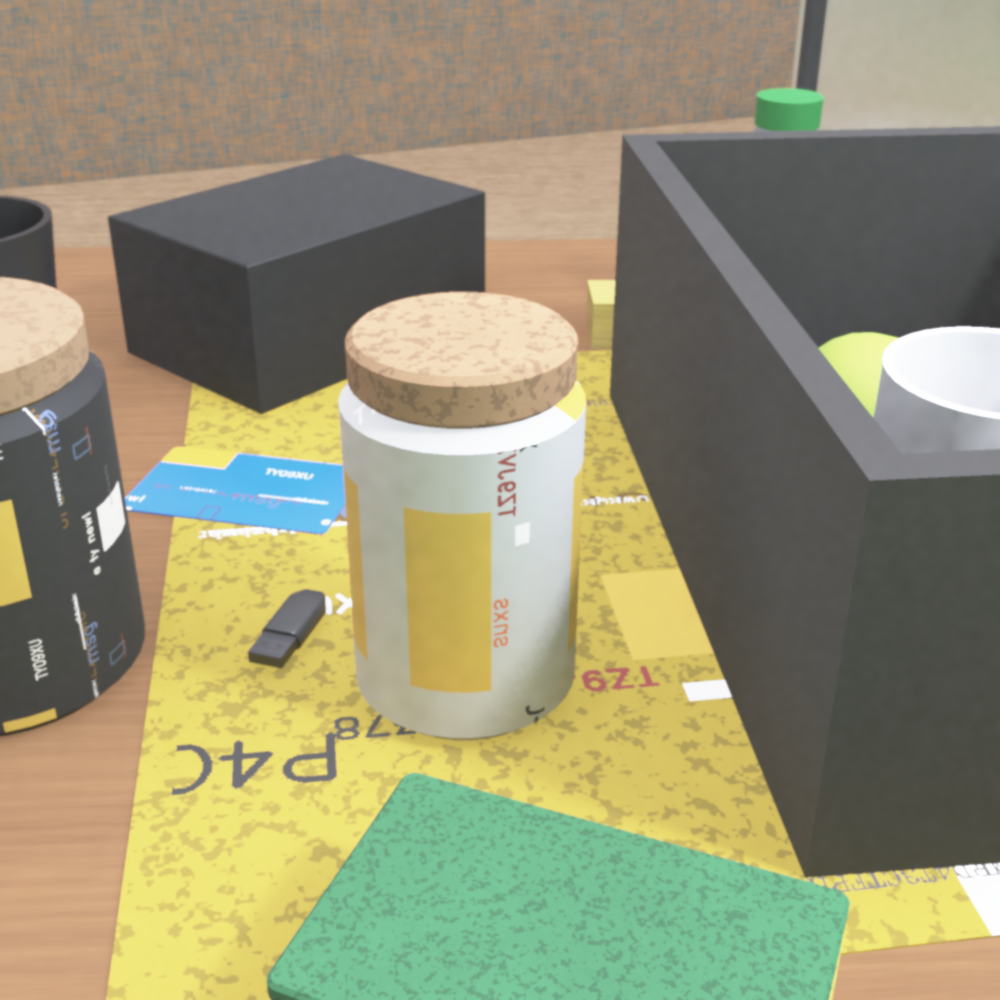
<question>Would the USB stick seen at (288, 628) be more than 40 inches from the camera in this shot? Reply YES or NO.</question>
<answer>NO</answer>
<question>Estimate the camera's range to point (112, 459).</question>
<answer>15.5 inches</answer>
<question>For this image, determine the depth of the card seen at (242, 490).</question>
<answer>20.7 inches</answer>
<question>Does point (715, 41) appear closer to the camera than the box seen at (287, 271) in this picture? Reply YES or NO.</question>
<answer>NO</answer>
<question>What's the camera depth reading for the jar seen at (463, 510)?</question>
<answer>13.7 inches</answer>
